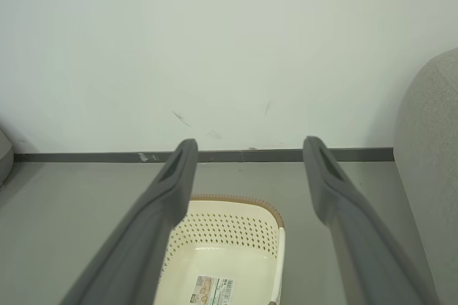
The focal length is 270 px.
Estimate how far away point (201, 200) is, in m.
0.54
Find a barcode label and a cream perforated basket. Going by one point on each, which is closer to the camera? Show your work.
Barcode label: at (210, 296), depth ≈ 51.5 cm
Cream perforated basket: at (225, 248), depth ≈ 58.2 cm
Comparison: 51.5 < 58.2
Answer: barcode label
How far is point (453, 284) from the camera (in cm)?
29.7
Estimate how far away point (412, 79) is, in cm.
53.0
